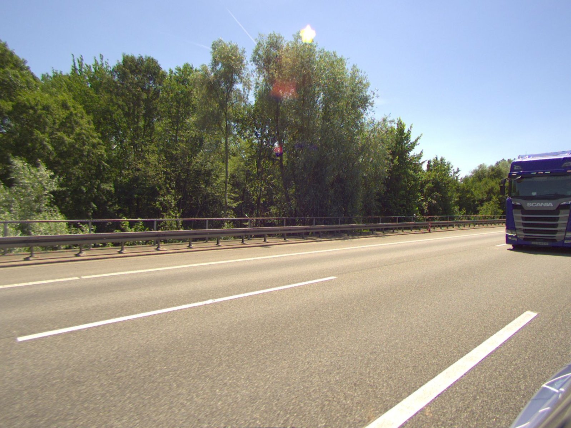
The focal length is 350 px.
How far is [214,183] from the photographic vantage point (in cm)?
3874

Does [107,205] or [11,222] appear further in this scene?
[107,205]

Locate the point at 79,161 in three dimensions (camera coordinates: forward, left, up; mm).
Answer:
(24611, 14698, 3643)

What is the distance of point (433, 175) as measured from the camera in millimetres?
37934

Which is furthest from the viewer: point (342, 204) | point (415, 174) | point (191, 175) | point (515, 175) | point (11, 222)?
point (191, 175)

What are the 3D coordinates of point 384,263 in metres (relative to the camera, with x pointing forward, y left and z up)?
(10.13, -2.79, -1.35)

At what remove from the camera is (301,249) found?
45.4 feet

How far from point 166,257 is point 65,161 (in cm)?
1798

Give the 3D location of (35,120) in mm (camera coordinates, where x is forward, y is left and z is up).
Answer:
(23921, 17468, 6323)

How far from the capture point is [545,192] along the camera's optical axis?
14.2 m

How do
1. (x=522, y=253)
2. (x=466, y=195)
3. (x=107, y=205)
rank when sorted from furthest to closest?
(x=466, y=195) > (x=107, y=205) > (x=522, y=253)

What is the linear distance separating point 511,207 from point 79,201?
83.4 feet

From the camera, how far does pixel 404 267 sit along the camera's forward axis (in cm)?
946

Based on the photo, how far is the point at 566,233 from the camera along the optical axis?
13.6 m

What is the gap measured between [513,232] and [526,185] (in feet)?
7.80

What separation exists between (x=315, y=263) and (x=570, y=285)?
18.1 ft

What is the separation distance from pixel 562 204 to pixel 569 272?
20.8 feet

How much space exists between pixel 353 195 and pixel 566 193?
1399 centimetres

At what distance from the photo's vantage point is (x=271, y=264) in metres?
9.80

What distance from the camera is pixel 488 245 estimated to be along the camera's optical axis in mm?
15402

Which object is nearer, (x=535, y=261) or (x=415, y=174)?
(x=535, y=261)

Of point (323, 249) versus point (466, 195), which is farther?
point (466, 195)

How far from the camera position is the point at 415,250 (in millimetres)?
13566
